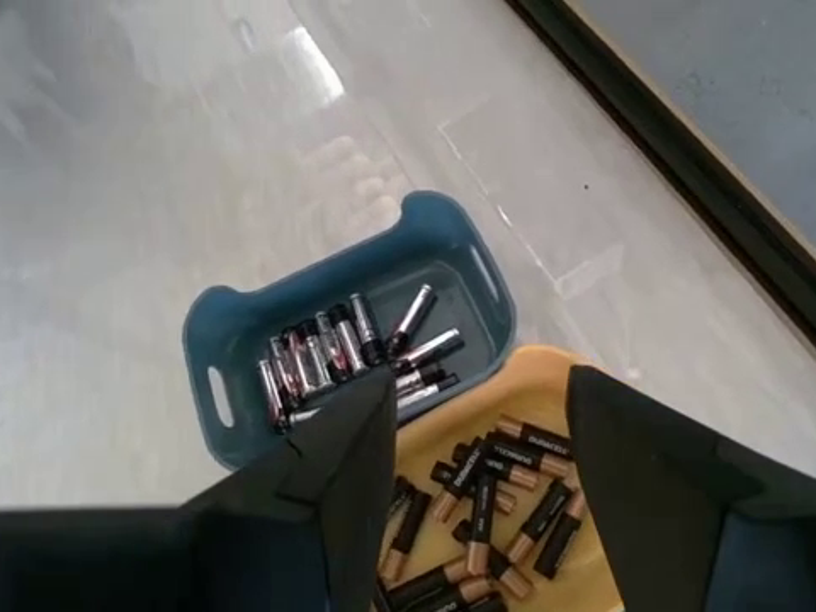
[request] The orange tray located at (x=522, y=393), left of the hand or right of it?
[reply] right
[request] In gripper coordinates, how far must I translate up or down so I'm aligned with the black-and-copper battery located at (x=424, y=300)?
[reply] down: 51 mm
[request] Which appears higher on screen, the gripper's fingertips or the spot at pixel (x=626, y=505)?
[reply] the gripper's fingertips
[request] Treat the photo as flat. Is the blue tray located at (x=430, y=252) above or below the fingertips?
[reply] above
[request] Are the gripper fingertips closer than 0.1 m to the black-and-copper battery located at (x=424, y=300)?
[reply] no
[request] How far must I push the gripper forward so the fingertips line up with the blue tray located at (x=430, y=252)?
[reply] 215 mm
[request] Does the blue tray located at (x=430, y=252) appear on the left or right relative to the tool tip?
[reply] left
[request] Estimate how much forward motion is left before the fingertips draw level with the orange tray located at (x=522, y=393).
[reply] 151 mm
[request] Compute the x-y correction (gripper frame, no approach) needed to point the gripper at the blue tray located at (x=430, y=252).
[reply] left: 10 mm and down: 27 mm
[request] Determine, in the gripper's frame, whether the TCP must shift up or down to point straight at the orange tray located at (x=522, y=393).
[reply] down
